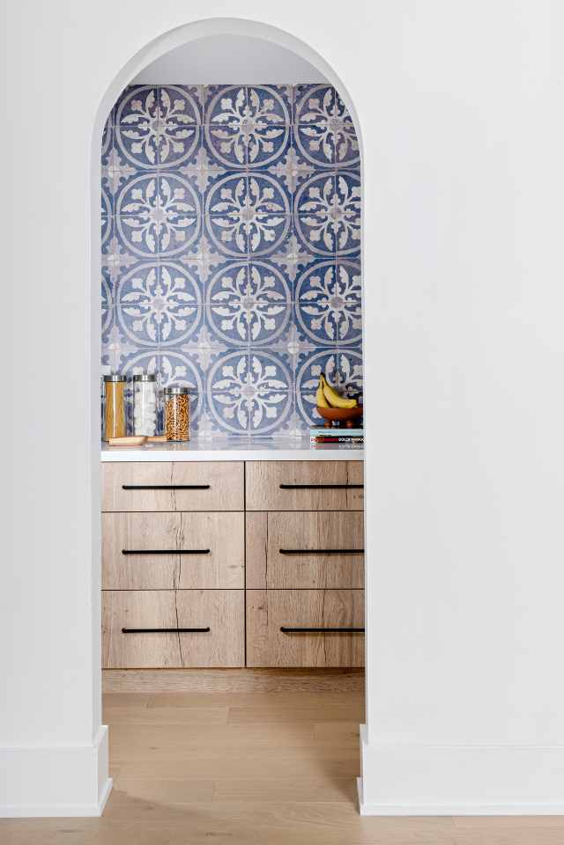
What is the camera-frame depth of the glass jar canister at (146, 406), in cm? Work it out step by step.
Edges: (145, 373), (145, 439)
Real size parallel to the image plane ≈ 28.3 cm
Size in pixels = 439 - 373 = 66 px
Focal length ≈ 800 px
Depth = focal length × real size / size in pixels = 800 × 28.3 / 66 = 343.0 cm
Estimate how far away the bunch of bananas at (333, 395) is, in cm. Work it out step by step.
Edges: (319, 378), (357, 407)
Real size parallel to the image plane ≈ 20.3 cm
Size in pixels = √((357 - 319)² + (407 - 378)²) = 48 px
Depth = focal length × real size / size in pixels = 800 × 20.3 / 48 = 338.3 cm
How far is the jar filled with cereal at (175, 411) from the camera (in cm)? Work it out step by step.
Edges: (177, 386), (177, 441)
Real size parallel to the image plane ≈ 23.9 cm
Size in pixels = 441 - 386 = 55 px
Depth = focal length × real size / size in pixels = 800 × 23.9 / 55 = 347.6 cm
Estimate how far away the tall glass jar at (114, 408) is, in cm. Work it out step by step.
Edges: (115, 374), (114, 438)
Real size parallel to the image plane ≈ 27.7 cm
Size in pixels = √((115 - 114)² + (438 - 374)²) = 64 px
Depth = focal length × real size / size in pixels = 800 × 27.7 / 64 = 346.2 cm
